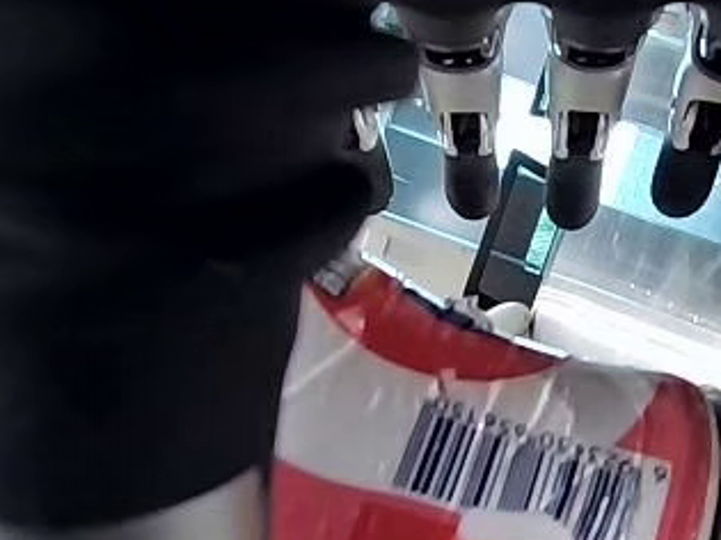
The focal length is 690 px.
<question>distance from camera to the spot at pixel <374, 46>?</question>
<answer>roughly 67 millimeters</answer>
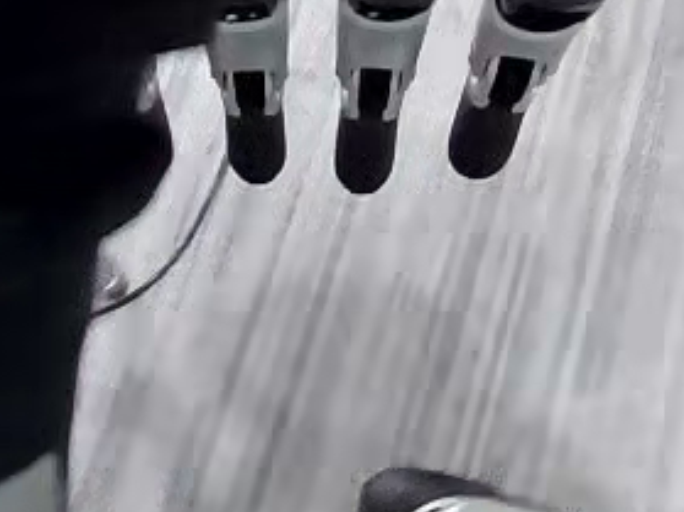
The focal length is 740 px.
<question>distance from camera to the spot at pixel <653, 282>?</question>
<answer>roughly 621 millimeters</answer>
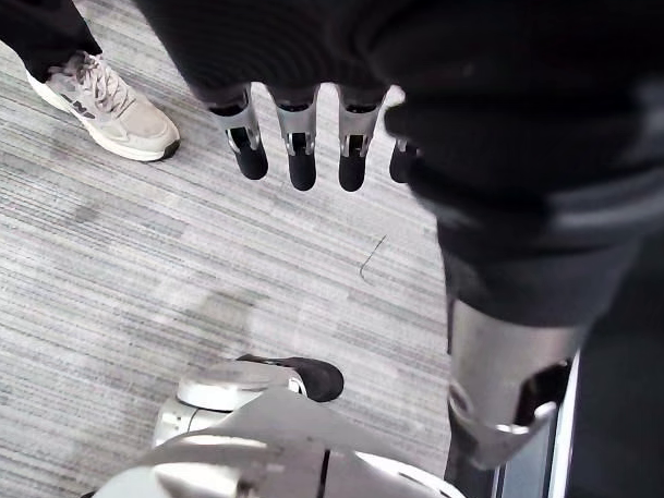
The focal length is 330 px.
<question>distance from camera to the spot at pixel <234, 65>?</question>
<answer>roughly 87 millimeters</answer>
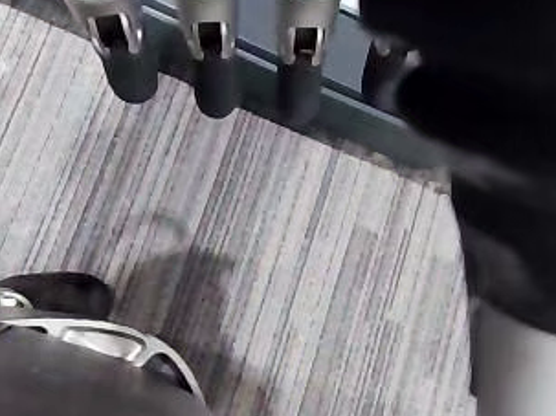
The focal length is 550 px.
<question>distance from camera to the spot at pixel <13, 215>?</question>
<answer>roughly 536 millimeters</answer>
